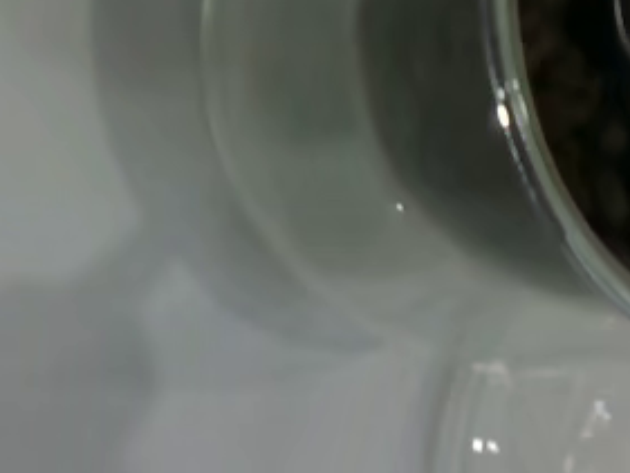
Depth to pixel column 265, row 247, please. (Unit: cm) I'd estimate 23.6 cm.
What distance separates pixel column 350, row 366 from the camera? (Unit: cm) Estimated at 24.6 cm.
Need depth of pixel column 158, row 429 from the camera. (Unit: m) That's 0.224 m.
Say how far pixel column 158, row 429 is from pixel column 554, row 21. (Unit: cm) Roughly 9.4 cm in a straight line.
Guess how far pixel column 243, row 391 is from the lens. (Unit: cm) Maybe 23.3 cm.
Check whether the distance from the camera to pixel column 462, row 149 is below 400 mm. Yep.
